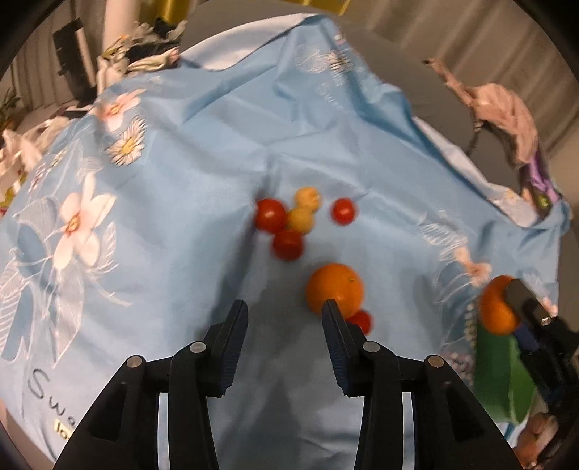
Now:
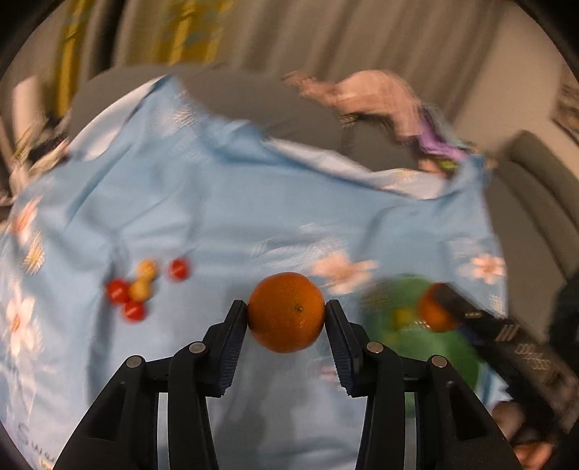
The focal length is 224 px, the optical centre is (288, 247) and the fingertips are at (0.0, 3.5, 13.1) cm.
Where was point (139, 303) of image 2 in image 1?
[298, 236]
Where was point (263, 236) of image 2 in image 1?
[417, 207]
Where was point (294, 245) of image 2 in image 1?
[444, 226]
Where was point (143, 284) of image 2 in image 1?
[308, 214]
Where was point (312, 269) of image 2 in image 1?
[452, 255]
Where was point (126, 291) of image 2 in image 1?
[284, 216]
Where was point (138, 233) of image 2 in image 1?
[296, 156]
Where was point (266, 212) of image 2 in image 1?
[412, 184]
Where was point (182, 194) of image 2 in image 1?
[342, 134]
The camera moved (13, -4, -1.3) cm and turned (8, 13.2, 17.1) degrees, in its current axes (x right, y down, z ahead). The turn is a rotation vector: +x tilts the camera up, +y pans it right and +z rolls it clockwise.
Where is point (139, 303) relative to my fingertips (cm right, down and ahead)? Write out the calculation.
Match in image 1: (298, 236)
Lens distortion: too large to triangulate
Depth ≈ 19.9 cm
Right of the camera ≈ -16.2 cm
Down from the camera ≈ 6.2 cm
Offset = (right, down, depth) - fingertips = (-16.2, 6.2, 19.9) - (0.0, 3.5, 13.1) = (-16.2, 2.7, 6.8) cm
Between the fingers? no
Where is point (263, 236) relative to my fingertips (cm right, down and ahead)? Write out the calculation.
Match in image 1: (417, 207)
Lens distortion: too large to triangulate
Depth ≈ 32.3 cm
Right of the camera = (x - centre x) × depth / focal length = (263 - 288) × 32.3 / 224 = -3.6 cm
Down from the camera = (y - centre y) × depth / focal length = (236 - 247) × 32.3 / 224 = -1.6 cm
Offset = (right, down, depth) - fingertips = (-3.6, -1.6, 32.3) - (0.0, 3.5, 13.1) = (-3.6, -5.1, 19.2) cm
Between the fingers? no
